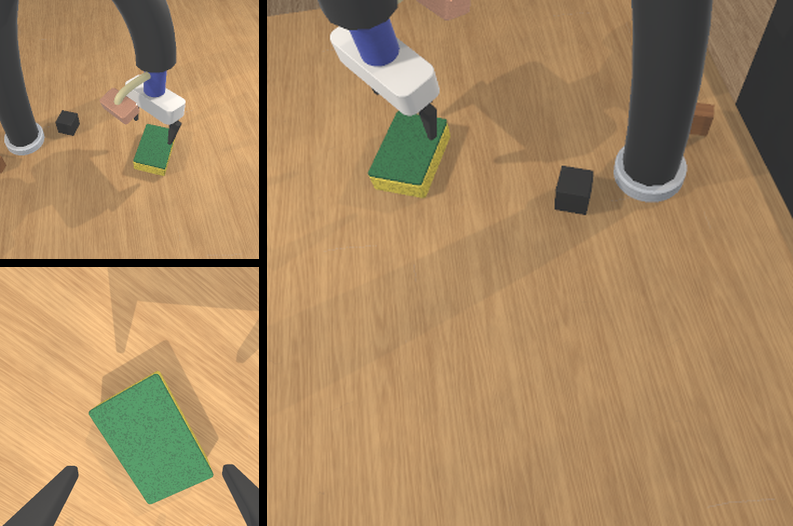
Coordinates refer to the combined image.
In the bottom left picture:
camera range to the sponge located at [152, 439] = 17.6 centimetres.
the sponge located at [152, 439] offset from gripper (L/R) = Right by 0.1 centimetres.
